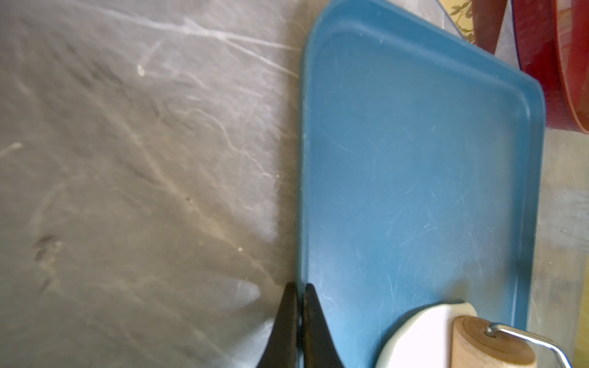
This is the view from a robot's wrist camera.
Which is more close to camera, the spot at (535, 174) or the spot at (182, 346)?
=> spot at (182, 346)
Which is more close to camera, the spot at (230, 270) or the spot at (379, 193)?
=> spot at (230, 270)
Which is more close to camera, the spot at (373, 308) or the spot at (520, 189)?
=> spot at (373, 308)
